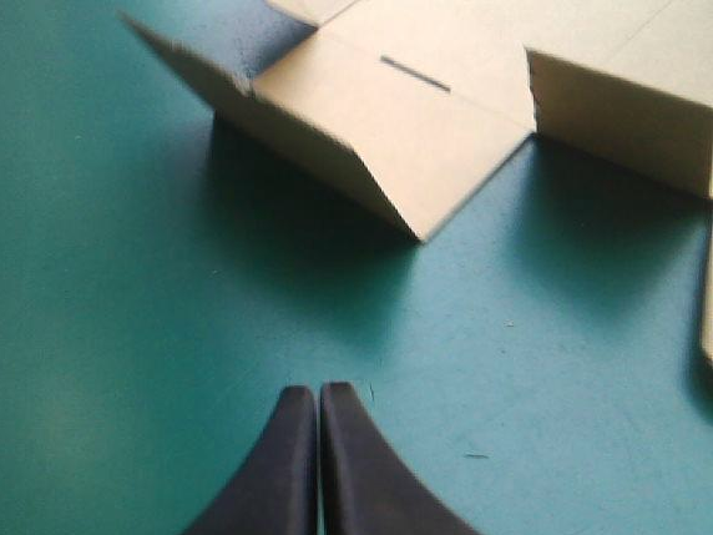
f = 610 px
Do you have the box in sight? Answer in JSON.
Answer:
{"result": true}
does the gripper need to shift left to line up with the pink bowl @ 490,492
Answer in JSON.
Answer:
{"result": null}
If the end effector travels 20 inches straight along where it's pointed, does it stop short of the dark slit @ 414,71? Answer in JSON.
Answer:
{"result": false}
